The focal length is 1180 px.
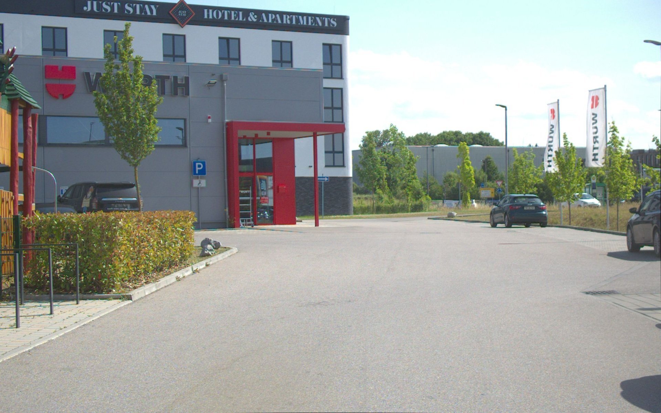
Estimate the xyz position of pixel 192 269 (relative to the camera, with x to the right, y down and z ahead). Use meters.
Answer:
(-2.46, 1.22, 21.48)

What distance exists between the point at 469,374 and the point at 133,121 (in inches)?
879

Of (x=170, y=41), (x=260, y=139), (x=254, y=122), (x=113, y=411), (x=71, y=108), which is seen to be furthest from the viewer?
(x=170, y=41)

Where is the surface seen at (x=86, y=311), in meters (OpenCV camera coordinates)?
(-2.98, 1.34, 14.52)

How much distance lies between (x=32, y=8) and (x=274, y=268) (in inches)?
2214

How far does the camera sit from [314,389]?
29.0 feet

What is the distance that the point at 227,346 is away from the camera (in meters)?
11.3

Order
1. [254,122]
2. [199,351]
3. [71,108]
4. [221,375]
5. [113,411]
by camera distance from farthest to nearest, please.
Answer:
[254,122], [71,108], [199,351], [221,375], [113,411]

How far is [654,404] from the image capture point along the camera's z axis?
27.5 feet

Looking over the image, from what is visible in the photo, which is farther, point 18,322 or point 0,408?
point 18,322

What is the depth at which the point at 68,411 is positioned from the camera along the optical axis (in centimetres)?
785

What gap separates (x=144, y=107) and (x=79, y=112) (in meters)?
15.4

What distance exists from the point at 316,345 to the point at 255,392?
8.88 feet

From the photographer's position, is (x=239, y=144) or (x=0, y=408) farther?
(x=239, y=144)

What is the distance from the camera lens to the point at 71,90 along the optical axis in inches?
1778

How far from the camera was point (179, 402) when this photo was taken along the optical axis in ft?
27.1

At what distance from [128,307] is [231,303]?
1469 millimetres

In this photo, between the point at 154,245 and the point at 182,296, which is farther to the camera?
the point at 154,245

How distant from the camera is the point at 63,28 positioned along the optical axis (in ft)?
248

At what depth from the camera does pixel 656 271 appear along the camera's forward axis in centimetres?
2149

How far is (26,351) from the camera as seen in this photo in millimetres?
10711

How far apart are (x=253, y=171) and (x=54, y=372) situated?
44.1 meters

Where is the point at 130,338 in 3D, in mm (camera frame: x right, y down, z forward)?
(-2008, 1377, 11972)
